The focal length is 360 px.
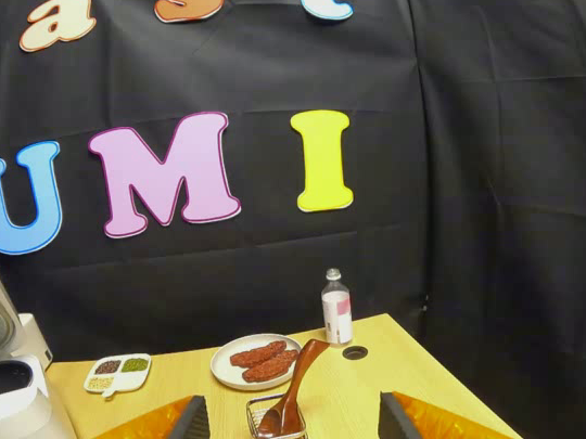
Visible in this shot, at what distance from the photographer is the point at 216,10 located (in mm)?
823

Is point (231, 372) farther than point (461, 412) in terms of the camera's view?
Yes

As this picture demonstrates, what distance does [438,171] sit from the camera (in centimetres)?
97.4

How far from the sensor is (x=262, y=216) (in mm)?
900

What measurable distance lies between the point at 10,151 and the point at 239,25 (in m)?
0.740

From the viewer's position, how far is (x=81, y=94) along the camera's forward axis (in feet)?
2.430

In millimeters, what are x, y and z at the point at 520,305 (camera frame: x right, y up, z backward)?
(589, -236, -736)

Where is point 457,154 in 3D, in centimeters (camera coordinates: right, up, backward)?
(47.5, 22.2, -92.0)

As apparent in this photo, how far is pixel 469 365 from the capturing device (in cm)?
86.5

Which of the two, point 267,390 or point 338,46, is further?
point 338,46

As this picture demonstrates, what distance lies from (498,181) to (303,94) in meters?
0.585

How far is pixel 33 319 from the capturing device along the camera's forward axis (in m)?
0.691

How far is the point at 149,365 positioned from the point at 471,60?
1254 mm

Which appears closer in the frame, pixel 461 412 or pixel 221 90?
pixel 461 412

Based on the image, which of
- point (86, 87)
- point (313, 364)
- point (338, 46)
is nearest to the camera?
point (313, 364)

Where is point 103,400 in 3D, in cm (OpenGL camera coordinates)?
(-39.9, -42.0, -55.6)

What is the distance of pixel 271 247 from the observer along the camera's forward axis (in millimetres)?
913

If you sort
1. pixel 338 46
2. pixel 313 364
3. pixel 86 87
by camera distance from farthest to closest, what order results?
pixel 338 46, pixel 86 87, pixel 313 364

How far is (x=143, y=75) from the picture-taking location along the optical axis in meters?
0.784

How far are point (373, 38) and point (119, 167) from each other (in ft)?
2.863

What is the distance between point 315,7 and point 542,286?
1.108 meters

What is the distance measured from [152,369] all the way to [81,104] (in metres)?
0.773

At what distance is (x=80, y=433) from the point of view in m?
0.441
